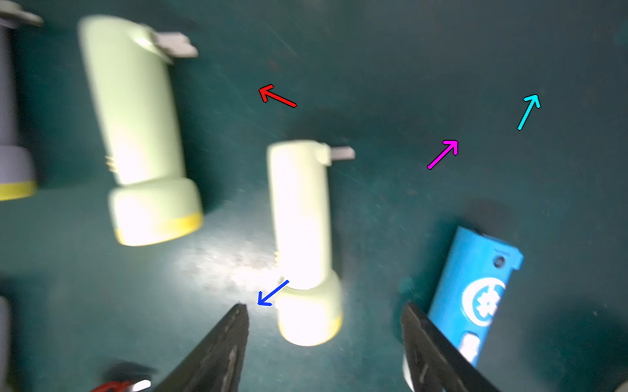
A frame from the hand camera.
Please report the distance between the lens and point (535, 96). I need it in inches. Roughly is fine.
approximately 6 inches
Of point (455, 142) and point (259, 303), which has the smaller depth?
point (455, 142)
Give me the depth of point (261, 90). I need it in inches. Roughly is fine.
approximately 6 inches
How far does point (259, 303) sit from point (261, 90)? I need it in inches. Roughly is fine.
approximately 6 inches
